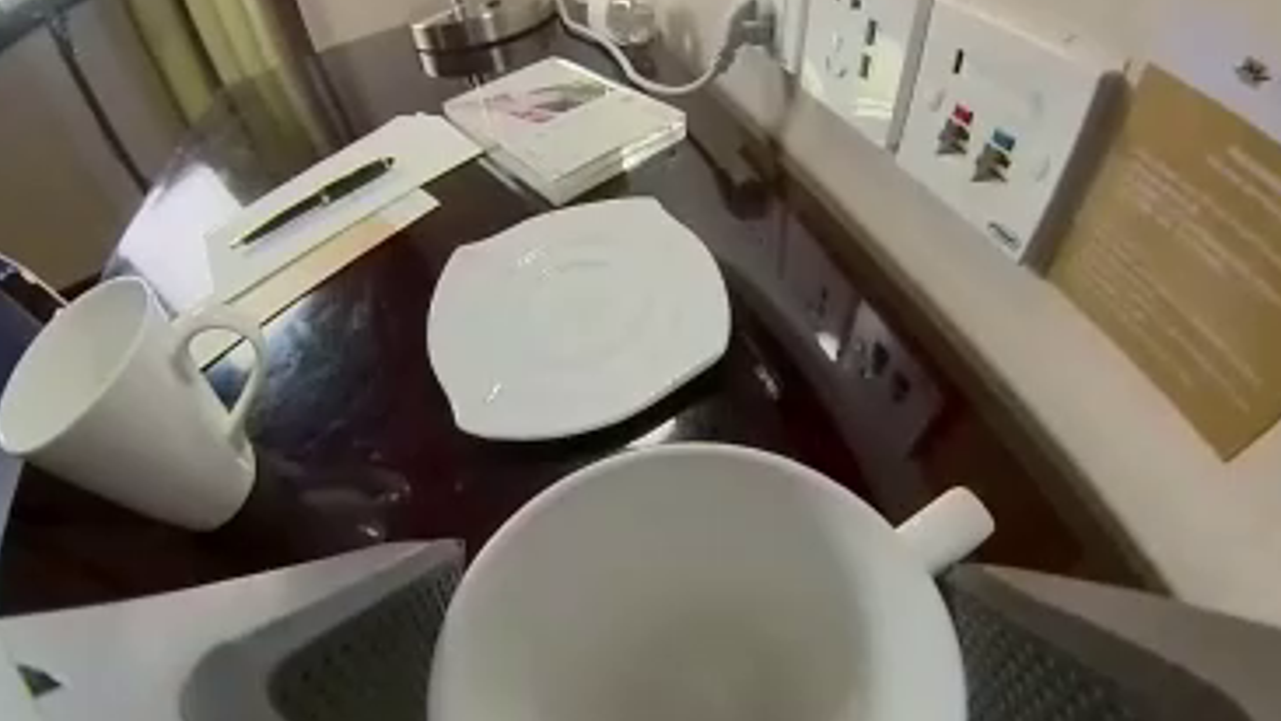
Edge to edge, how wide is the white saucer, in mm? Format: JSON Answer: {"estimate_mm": 141}
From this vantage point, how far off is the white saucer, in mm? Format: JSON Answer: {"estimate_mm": 243}
